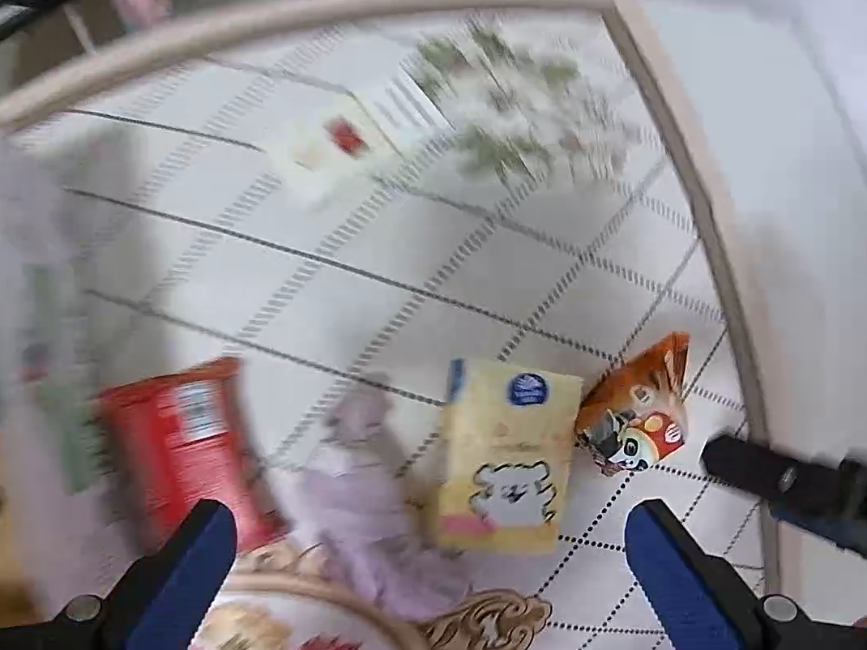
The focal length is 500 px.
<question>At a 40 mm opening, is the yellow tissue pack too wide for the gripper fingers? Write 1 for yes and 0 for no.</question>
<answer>1</answer>
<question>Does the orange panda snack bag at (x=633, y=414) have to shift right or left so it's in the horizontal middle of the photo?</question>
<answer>Left</answer>
